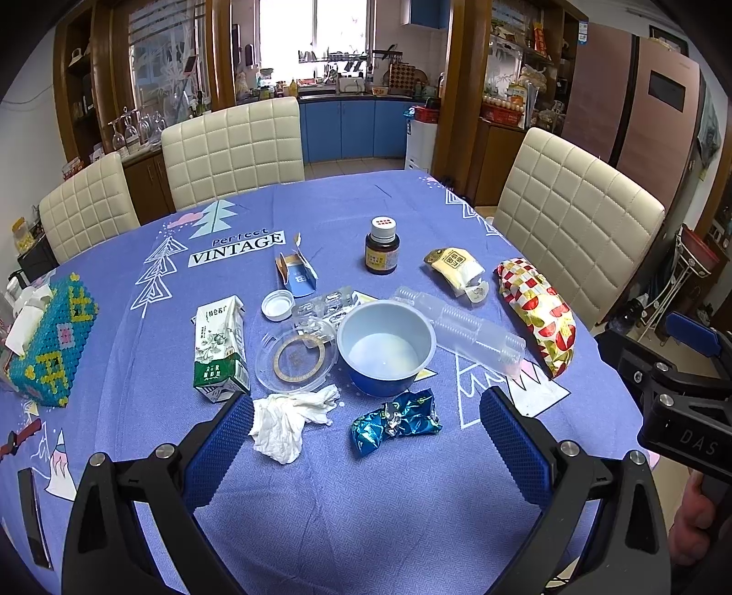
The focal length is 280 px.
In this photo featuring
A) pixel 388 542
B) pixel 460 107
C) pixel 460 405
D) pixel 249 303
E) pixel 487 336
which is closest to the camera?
pixel 388 542

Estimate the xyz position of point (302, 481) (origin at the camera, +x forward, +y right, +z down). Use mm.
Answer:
(201, -53, 143)

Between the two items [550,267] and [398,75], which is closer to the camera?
[550,267]

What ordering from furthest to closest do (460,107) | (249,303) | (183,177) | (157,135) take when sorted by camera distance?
(460,107) → (157,135) → (183,177) → (249,303)

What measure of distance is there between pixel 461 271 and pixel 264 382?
26.5cm

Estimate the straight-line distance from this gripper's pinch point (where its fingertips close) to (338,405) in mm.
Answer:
136

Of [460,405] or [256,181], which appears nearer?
[460,405]

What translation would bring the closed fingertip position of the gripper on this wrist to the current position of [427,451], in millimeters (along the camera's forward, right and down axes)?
(91, 55, 89)

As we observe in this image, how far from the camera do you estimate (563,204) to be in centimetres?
46.9

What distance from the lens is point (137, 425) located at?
21.2 cm

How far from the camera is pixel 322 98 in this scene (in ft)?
7.489

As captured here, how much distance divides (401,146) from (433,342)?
10.799 feet

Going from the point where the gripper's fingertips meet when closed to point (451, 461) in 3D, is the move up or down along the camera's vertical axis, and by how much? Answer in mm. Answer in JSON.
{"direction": "down", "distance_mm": 98}

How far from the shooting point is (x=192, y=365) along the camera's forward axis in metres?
0.271

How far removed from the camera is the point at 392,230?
335mm

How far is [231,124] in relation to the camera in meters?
0.561

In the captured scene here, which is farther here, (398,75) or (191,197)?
(398,75)

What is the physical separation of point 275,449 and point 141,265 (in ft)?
1.424

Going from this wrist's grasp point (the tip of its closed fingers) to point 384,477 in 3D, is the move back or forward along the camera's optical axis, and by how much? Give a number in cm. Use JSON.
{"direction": "forward", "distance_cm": 7.5}

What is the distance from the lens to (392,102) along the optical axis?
2.436 meters

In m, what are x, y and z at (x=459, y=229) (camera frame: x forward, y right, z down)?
(0.461, 0.163, -0.142)

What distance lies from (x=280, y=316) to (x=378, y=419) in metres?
0.165

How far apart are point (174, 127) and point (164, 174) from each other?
2.516 feet

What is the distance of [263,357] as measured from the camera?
281 mm

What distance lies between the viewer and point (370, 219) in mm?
473

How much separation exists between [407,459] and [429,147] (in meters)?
2.152

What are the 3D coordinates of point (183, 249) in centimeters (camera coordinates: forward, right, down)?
(41.9, -32.8, -11.0)
